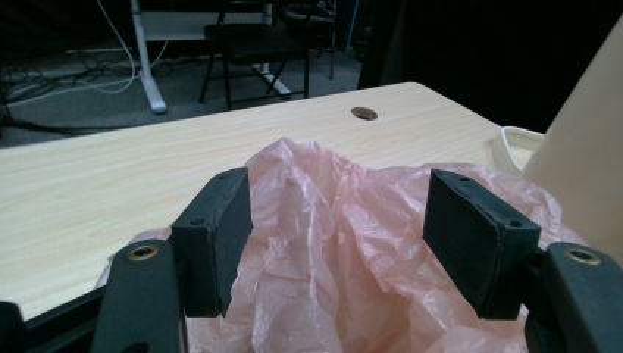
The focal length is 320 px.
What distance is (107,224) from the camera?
31.4cm

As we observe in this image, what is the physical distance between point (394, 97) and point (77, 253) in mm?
594

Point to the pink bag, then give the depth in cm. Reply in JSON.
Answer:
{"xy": [346, 250], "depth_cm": 22.1}

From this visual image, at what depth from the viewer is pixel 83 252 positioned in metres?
0.29

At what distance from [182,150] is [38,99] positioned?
1.71 meters

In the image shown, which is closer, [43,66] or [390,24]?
[390,24]

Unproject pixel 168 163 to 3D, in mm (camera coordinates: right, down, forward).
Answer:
(-179, -16, 398)

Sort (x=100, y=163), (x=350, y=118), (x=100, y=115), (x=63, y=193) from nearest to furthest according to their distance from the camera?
1. (x=63, y=193)
2. (x=100, y=163)
3. (x=350, y=118)
4. (x=100, y=115)

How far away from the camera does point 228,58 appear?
4.434 ft

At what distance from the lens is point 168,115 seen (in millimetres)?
1647

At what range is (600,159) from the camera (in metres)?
0.17

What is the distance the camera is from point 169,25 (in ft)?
5.77

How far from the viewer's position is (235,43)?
1.39 m

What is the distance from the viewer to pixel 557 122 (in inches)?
7.54

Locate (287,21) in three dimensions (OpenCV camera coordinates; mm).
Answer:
(-160, -1037, 2116)

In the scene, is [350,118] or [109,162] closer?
[109,162]

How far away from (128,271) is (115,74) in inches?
88.93

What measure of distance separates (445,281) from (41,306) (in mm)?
298
